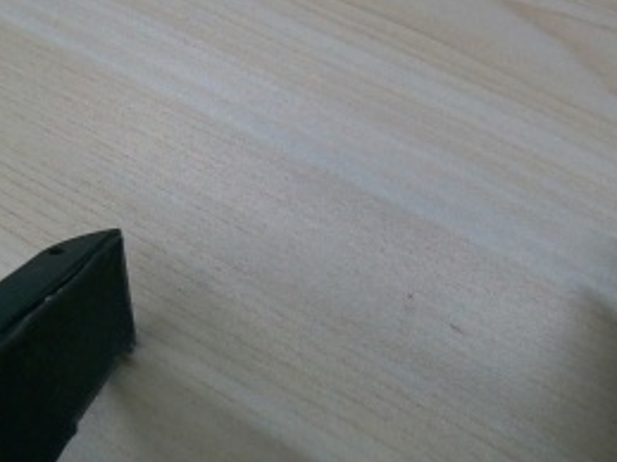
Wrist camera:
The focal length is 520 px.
Tell me: point x=384, y=413 or point x=291, y=39, which is nearer the camera?
=> Point x=384, y=413.
How far from the camera would you say point x=420, y=27 is in meters?
=> Around 0.161 m.
Depth-wise, point x=284, y=341 or point x=291, y=20: which comes first?
=> Point x=284, y=341.
Do you think point x=499, y=265 or point x=570, y=13 is closer to the camera?
=> Point x=499, y=265.
how far is it point x=420, y=27 to point x=499, y=265
Measure in meters.
=> Around 0.081 m.
